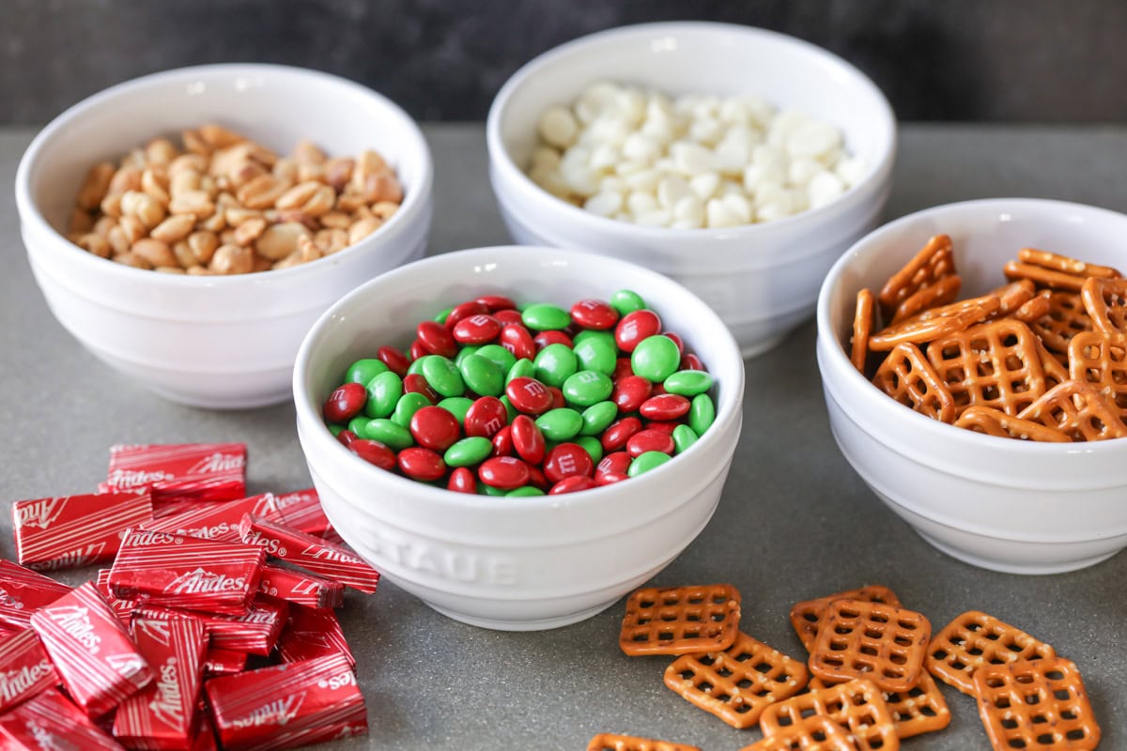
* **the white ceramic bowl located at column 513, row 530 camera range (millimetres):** 471
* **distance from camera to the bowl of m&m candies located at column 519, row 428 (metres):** 0.500
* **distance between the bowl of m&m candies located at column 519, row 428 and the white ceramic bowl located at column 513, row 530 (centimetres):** 3.8
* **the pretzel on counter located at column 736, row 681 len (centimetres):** 3.7
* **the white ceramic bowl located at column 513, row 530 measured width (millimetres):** 112
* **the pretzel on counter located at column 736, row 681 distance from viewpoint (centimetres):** 49.9
